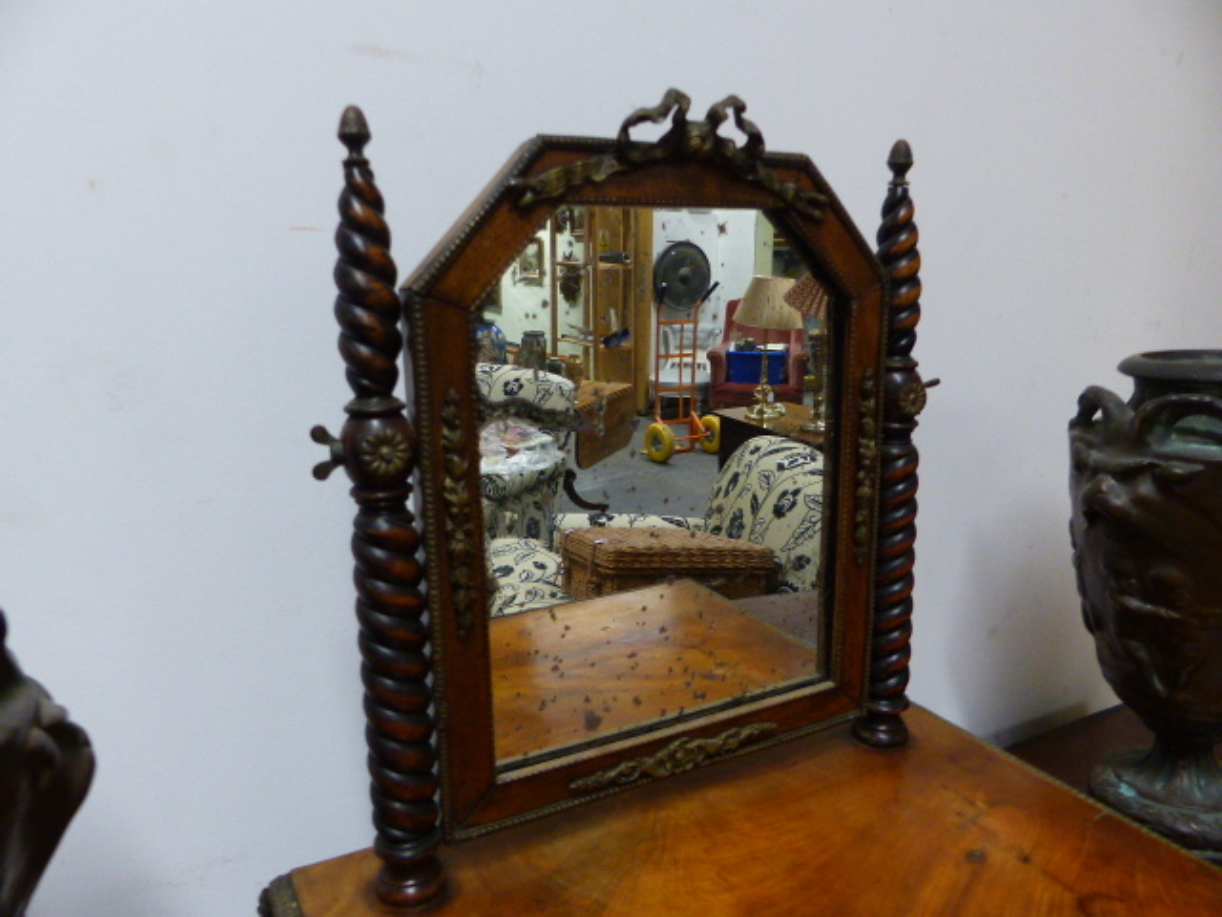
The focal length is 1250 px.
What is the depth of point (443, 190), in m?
0.960
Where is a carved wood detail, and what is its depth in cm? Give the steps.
Position in the image: (386, 543)
Opposite edges: (352, 107), (415, 904)
Size in pixels = √((415 - 352)² + (904 - 107)²) = 799 px
True size ≈ 52.2 cm
Distance from the camera = focal length × true size / size in pixels = 1250 × 52.2 / 799 = 81.7 cm
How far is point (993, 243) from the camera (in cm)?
126.5
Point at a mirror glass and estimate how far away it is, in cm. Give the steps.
Position in the image: (676, 518)
Opposite edges: (627, 736), (673, 213)
Size in pixels = √((673 - 627)² + (736 - 213)²) = 525 px
True size ≈ 41.1 cm
Distance from the camera = focal length × true size / size in pixels = 1250 × 41.1 / 525 = 97.9 cm
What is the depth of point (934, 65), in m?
1.180
